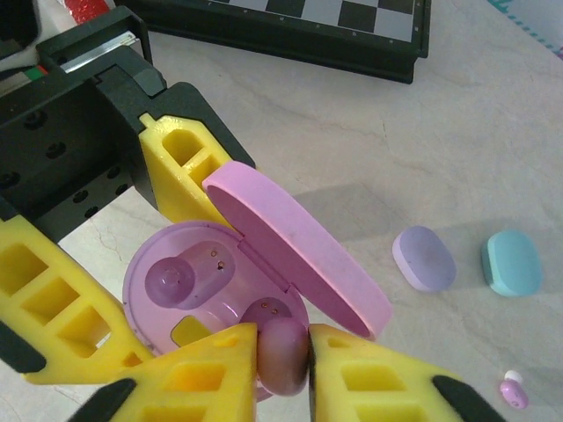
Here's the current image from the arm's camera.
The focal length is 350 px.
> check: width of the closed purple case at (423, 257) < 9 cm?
yes
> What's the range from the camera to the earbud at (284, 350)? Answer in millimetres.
85 mm
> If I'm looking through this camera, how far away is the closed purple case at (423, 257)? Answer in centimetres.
29.7 cm
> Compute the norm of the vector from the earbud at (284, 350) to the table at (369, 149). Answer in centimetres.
31.0 cm
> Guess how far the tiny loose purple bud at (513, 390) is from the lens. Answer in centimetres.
27.5 cm
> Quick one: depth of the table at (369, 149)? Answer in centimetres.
36.3 cm
